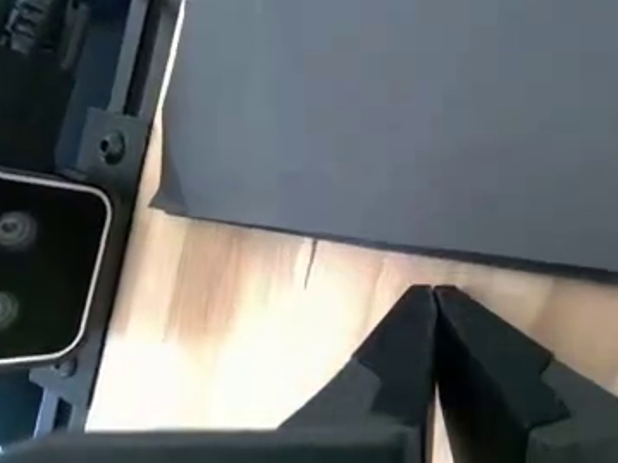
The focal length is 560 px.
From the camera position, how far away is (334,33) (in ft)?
0.410

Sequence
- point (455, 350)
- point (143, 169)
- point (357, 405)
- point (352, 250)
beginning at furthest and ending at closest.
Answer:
point (143, 169), point (352, 250), point (455, 350), point (357, 405)

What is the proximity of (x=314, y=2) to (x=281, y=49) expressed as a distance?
0.51 inches

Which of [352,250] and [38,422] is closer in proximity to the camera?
[352,250]

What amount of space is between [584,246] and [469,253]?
0.071 ft

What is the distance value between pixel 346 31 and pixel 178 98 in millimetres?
51

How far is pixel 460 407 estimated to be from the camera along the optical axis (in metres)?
0.081

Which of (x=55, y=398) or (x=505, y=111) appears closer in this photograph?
(x=505, y=111)

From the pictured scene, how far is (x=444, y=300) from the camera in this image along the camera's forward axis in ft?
0.306

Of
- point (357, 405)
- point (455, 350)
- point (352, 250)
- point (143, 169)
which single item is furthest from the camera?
point (143, 169)

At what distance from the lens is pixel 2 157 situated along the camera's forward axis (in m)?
0.134

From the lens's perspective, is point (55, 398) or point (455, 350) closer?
point (455, 350)

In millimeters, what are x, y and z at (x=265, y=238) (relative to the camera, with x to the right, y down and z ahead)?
(-10, 2, 133)

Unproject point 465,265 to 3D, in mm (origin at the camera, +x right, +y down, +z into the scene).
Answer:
(31, 7, 107)

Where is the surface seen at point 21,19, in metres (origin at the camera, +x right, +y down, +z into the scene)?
(-0.064, -0.047, 0.133)

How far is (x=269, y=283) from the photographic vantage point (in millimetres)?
132

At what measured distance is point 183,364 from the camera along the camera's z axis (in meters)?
0.144

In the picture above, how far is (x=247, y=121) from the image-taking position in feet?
0.447

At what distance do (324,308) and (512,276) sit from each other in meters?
0.042

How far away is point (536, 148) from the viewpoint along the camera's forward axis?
100mm

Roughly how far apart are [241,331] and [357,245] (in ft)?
0.119

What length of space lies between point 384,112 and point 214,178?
47 mm

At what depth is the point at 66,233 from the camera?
140mm
